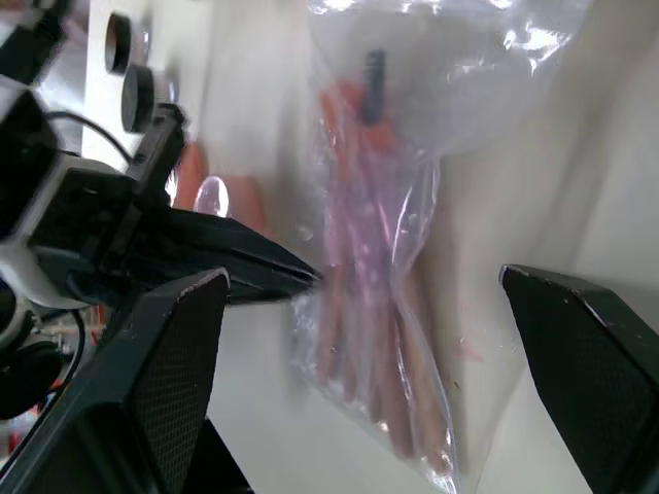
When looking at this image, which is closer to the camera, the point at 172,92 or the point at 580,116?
the point at 580,116

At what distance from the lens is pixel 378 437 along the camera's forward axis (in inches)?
5.31

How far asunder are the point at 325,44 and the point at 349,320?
104 mm

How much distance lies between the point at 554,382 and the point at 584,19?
0.077 metres

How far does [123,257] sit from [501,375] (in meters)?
0.128

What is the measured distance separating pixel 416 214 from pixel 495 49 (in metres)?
0.047

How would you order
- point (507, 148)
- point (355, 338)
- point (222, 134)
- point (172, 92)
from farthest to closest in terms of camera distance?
point (172, 92) → point (222, 134) → point (355, 338) → point (507, 148)

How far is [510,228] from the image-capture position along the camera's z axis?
0.331 feet

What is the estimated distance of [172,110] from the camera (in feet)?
0.544

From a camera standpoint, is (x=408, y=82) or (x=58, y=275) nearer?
(x=408, y=82)

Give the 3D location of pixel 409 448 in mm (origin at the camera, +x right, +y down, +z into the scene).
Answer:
(25, 64, 125)

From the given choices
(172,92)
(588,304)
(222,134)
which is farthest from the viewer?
(172,92)

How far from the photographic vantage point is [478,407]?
108 millimetres

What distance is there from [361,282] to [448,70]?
0.070m

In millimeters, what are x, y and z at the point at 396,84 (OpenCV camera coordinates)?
(21, -49, 125)

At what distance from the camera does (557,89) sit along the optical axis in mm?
91

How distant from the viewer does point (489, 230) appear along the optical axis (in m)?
0.105

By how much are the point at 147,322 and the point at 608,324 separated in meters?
0.076

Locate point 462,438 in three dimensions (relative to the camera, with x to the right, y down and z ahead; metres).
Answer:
(0.037, 0.054, 0.112)

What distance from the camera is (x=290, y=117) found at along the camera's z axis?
0.579 ft

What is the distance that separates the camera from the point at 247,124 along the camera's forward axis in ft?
0.683

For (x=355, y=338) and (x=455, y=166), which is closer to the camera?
(x=455, y=166)

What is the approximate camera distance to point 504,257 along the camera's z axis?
0.102 meters
